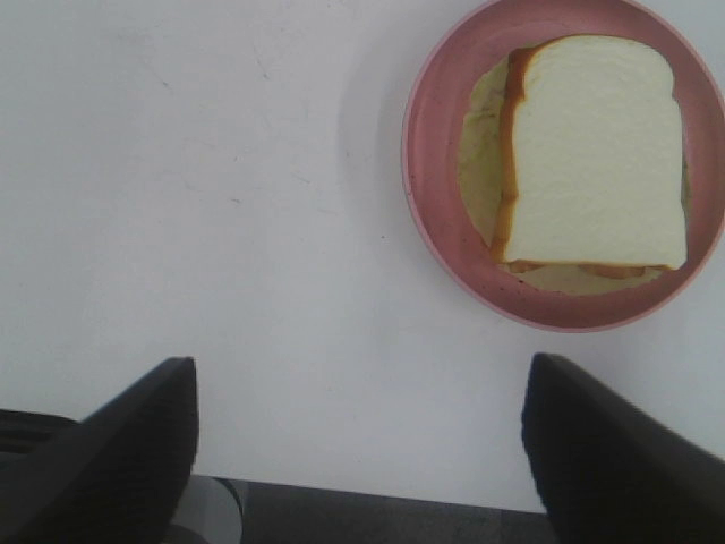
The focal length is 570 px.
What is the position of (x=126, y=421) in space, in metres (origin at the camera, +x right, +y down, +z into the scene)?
(-0.036, 0.026, 0.088)

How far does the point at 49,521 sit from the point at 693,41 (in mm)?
451

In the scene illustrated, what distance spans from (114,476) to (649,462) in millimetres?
75

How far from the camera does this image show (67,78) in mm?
341

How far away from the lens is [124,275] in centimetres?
33.8

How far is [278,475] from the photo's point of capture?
341 millimetres

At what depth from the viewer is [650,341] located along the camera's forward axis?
1.230 feet

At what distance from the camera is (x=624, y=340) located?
37.3 cm

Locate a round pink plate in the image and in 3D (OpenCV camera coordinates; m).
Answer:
(436, 170), at (0.047, -0.050, 0.355)

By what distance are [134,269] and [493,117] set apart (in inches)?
9.26

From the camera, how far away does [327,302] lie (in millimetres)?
350

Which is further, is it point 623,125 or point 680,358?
point 680,358

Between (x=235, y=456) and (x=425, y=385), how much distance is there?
0.122m

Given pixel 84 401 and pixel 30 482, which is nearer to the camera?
pixel 30 482

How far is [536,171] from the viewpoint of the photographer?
0.325 metres

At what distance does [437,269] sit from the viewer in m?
0.359

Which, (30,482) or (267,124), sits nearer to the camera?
(30,482)

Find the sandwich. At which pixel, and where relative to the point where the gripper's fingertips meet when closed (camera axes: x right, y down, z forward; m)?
(593, 152), offset (0.133, -0.088, 0.208)

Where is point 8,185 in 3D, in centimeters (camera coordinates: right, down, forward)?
(-20.7, -3.8, 33.4)
